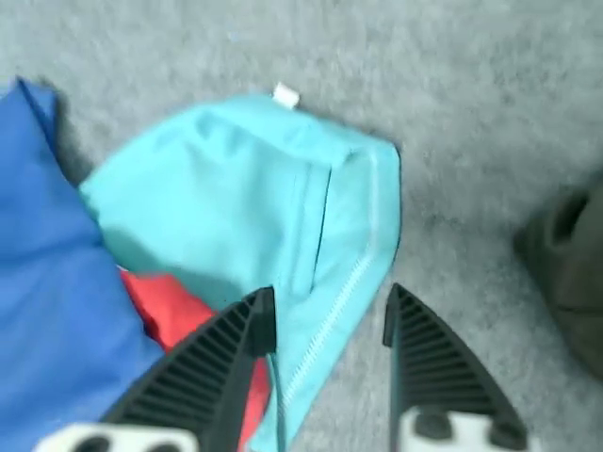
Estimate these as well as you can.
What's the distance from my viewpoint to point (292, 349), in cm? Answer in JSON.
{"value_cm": 21.7}

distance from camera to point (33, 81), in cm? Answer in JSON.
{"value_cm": 24.6}

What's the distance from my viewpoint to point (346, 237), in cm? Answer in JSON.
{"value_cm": 21.4}

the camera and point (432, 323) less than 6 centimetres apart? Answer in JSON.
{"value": false}

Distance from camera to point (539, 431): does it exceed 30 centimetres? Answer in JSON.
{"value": false}

